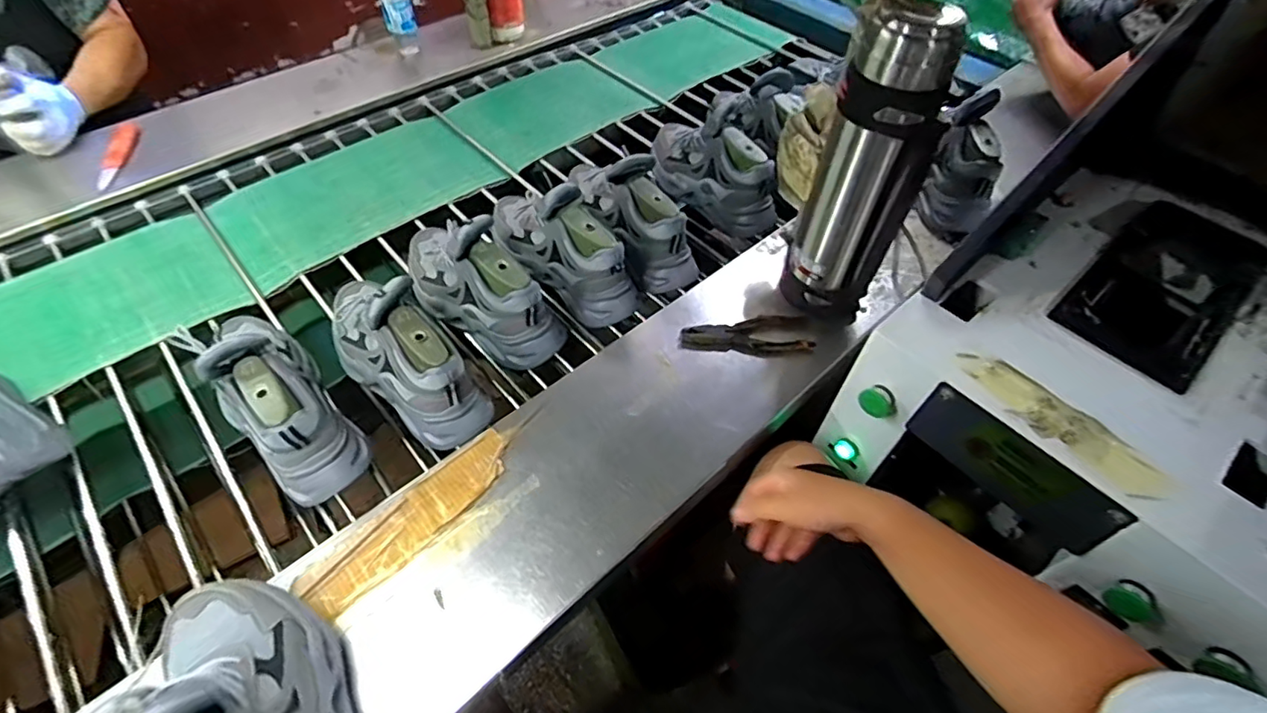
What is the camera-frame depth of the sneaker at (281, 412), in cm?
71.1
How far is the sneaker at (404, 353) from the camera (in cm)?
74.8
